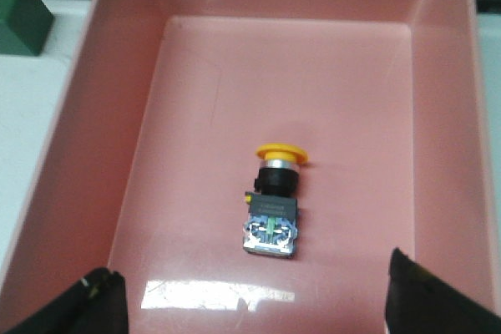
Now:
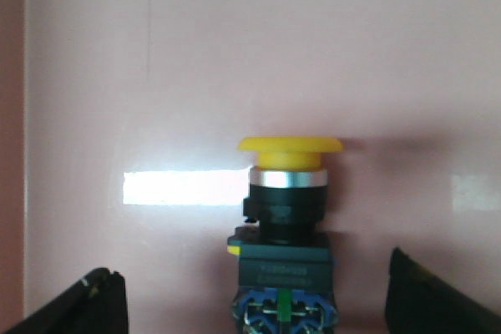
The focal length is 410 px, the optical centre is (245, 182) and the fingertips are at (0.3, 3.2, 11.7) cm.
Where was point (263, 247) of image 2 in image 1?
[263, 196]
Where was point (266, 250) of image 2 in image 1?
[264, 197]
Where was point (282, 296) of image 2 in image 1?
[270, 220]
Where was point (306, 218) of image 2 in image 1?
[286, 184]
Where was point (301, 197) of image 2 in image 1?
[285, 173]
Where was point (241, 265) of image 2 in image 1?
[251, 204]
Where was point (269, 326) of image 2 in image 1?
[261, 235]
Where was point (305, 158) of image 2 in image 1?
[289, 156]
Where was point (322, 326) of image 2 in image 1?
[289, 237]
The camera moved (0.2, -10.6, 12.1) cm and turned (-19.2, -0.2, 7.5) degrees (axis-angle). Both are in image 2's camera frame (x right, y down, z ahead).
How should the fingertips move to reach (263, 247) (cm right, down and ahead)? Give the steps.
In image 1: (263, 196)
Lens distortion: small
Corrected for the turn = (263, 196) rotated by (19.2, 0.2, -7.5) degrees = (258, 52)
Disparity in y = 52 − 247 = -195 px
Pixels from centre = 52 − 182 = -130 px
Depth = (focal length × move down − pixels from centre × move ahead) / disparity = (410 × (-10.6) − (-130) × 12.1) / (-195) = (-4346 − (-1573)) / (-195) = -2773 / (-195) = 14.2 cm
Right of the camera = (x − centre x) × depth / focal length = (263 − 245) × 14.2 / 410 = 0.6 cm
Down from the camera = (y − centre y) × depth / focal length = (247 − 182) × 14.2 / 410 = 2.3 cm
From the fingertips = (right, down, depth) − fingertips = (0.6, 2.3, 14.2) − (0.3, 3.2, 11.7) = (0.3, -0.9, 2.5) cm
If I closed now, would that point be between the fingertips? no
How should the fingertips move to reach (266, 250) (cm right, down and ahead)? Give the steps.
In image 1: (264, 197)
Lens distortion: small
Corrected for the turn = (264, 197) rotated by (19.2, 0.2, -7.5) degrees = (259, 53)
Disparity in y = 53 − 250 = -197 px
Pixels from centre = 53 − 182 = -129 px
Depth = (focal length × move down − pixels from centre × move ahead) / disparity = (410 × (-10.6) − (-129) × 12.1) / (-197) = (-4346 − (-1560.9)) / (-197) = -2785.1 / (-197) = 14.1 cm
Right of the camera = (x − centre x) × depth / focal length = (266 − 245) × 14.1 / 410 = 0.7 cm
Down from the camera = (y − centre y) × depth / focal length = (250 − 182) × 14.1 / 410 = 2.3 cm
From the fingertips = (right, down, depth) − fingertips = (0.7, 2.3, 14.1) − (0.3, 3.2, 11.7) = (0.4, -0.9, 2.4) cm
If I closed now, would that point be between the fingertips? no
